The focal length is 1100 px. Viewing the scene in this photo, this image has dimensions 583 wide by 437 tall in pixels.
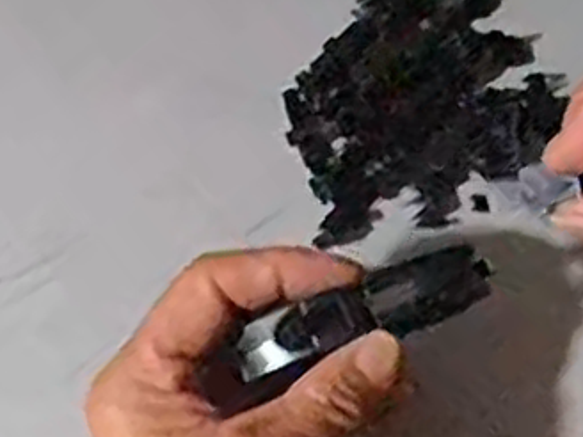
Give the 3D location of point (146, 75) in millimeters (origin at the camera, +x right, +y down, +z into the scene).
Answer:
(-56, -55, 424)

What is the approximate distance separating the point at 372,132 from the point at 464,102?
0.04 m

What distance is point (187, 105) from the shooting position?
16.43 inches

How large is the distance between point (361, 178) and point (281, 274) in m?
0.09

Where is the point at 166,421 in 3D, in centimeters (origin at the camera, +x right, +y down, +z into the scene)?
(-3.3, 5.3, 29.2)

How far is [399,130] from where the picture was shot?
39.7 cm

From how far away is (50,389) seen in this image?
0.39 metres

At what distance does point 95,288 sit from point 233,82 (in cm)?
9.2

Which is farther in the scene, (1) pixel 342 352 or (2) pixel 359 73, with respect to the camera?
(2) pixel 359 73

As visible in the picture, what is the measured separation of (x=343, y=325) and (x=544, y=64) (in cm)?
15.4

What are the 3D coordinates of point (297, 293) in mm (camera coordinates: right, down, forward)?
(2, 21, 310)

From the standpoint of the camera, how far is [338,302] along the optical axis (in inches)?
12.19

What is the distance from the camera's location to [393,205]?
0.39 metres

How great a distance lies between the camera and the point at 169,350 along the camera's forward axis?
0.30 meters

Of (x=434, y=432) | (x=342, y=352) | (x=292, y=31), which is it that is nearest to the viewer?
(x=342, y=352)

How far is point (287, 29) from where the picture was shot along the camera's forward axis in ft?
1.36

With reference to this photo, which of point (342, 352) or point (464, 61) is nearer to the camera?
point (342, 352)

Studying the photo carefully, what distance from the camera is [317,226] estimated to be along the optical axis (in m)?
0.39

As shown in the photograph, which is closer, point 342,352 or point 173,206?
point 342,352

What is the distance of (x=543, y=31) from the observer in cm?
41.4

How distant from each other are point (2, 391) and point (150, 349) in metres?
0.12

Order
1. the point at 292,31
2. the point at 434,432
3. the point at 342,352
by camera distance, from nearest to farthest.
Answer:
the point at 342,352, the point at 434,432, the point at 292,31

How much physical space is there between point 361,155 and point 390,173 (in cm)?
1.2
